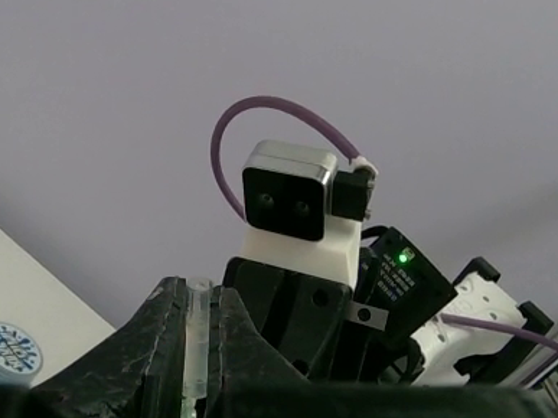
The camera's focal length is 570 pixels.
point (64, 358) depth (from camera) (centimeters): 64.0
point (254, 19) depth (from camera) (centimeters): 74.0
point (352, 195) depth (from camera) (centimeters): 27.1
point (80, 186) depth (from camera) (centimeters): 78.4
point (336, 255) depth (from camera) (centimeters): 27.6
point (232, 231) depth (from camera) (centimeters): 79.1
